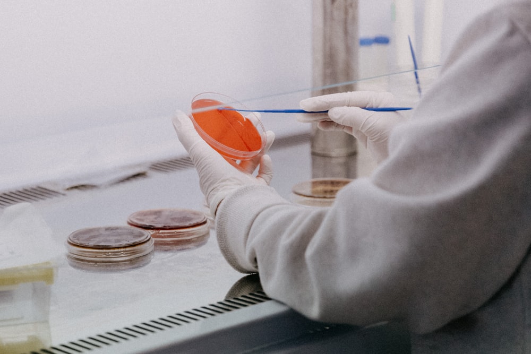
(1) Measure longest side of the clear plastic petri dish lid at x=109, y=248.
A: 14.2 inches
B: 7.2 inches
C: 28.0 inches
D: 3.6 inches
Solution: D
